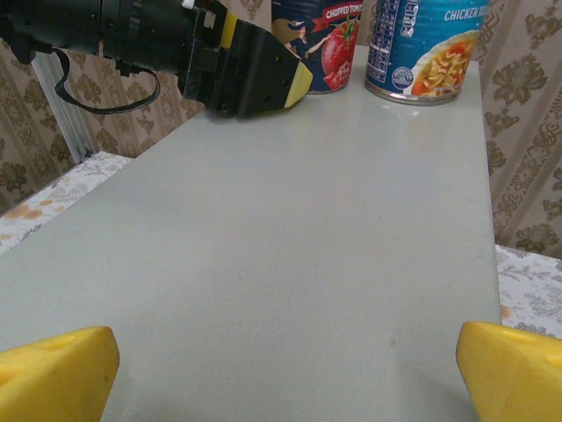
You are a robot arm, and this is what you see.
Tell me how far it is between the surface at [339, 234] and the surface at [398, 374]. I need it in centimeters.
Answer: 6.9 centimetres.
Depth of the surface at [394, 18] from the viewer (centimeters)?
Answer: 25.4 centimetres.
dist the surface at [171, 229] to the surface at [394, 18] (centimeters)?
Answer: 22.4 centimetres.
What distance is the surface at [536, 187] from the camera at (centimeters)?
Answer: 57.8 centimetres.
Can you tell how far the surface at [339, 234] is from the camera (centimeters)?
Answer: 16.7 centimetres.
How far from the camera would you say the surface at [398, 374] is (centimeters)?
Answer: 11.5 centimetres.
